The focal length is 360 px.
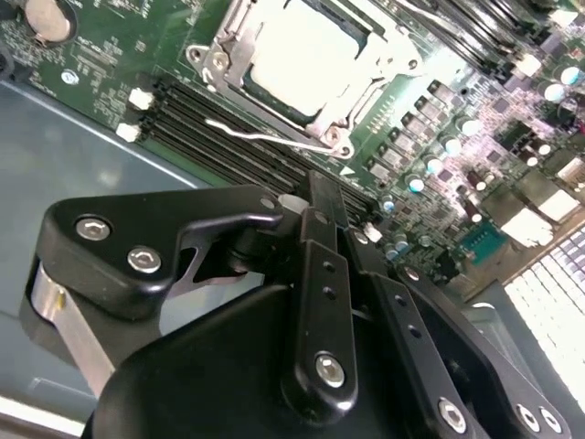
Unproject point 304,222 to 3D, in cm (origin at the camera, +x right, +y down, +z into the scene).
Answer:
(0.4, 0.2, 11.3)

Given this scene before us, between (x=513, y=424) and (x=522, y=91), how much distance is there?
0.566 feet

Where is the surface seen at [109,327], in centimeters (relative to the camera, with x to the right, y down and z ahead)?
(-3.4, 2.1, 6.8)

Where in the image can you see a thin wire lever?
(264, 139)

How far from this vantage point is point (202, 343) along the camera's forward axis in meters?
0.064

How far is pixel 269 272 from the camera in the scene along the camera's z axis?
112mm

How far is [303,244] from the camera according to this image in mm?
99

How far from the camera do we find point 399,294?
95mm

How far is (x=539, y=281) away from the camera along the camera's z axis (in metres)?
0.193

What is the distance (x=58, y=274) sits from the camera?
0.070 meters

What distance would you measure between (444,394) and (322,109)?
0.151 m

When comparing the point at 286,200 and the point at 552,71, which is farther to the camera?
the point at 552,71

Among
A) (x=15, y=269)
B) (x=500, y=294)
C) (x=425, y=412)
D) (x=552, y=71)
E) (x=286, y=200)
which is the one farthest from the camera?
(x=15, y=269)

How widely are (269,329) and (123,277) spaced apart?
3.0 centimetres

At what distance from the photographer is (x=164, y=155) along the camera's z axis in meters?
0.211

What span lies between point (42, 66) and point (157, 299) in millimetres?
184

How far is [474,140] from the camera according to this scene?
0.201m

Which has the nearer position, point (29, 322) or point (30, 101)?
point (29, 322)
